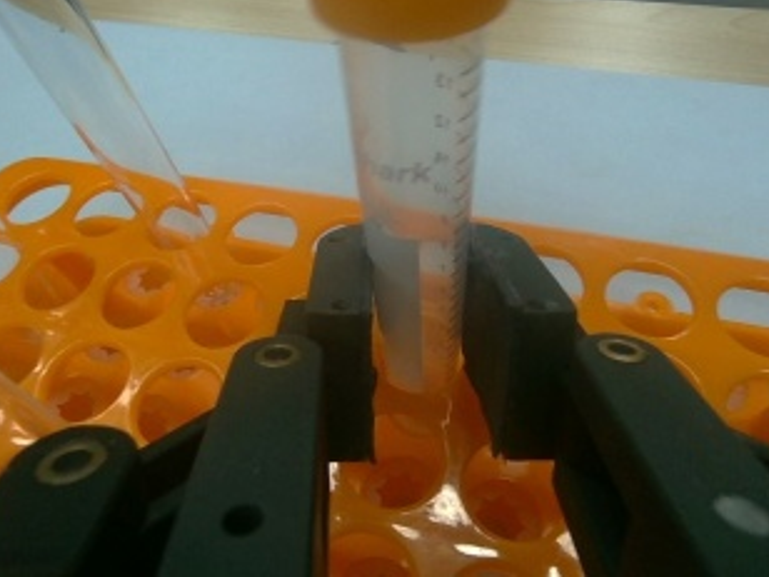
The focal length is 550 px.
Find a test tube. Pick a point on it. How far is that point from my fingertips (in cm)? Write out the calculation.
Where the fingertips would meet: pixel (421, 308), depth ≈ 11.2 cm
Test tube: pixel (36, 8), depth ≈ 9.3 cm
Forward = object depth - fingertip depth = 9.3 - 11.2 = -1.9 cm
Right of the fingertips ≈ -6.8 cm
Down from the fingertips ≈ -5.3 cm
Straight-line distance = √(forward² + right² + down²) = √((-1.9)² + (-6.8)² + (-5.3)²) = 8.8 cm
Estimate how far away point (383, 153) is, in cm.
7.0
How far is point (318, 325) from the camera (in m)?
0.076
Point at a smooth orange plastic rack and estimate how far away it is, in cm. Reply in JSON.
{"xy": [113, 328], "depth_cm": 12.2}
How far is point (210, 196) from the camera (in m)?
0.144
